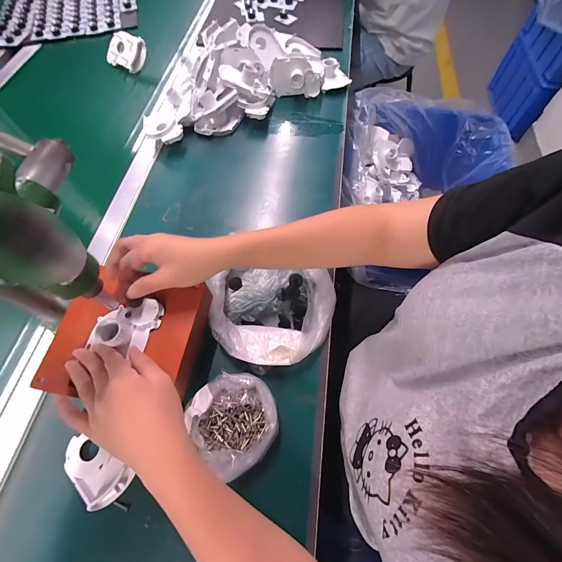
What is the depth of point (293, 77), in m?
0.57
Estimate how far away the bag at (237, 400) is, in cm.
33.1
